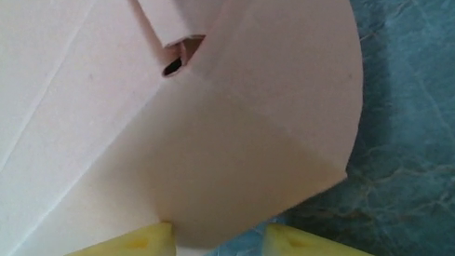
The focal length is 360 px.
For a straight-on approach to the paper box at (92, 121), shift the end effector 29 mm left and 33 mm up.
